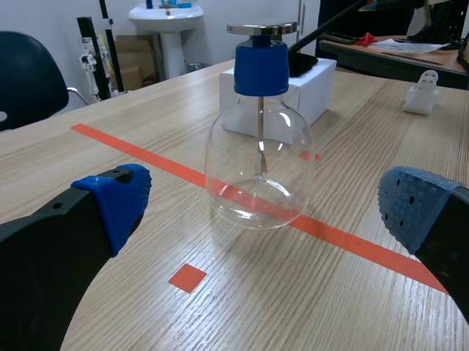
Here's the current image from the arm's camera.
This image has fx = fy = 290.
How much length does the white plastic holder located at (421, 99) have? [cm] 6.8 cm
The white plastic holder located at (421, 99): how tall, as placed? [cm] 5.9 cm
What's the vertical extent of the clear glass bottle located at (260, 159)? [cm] 15.0 cm
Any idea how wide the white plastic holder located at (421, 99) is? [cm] 4.8 cm
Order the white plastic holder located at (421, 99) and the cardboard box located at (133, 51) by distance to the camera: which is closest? the white plastic holder
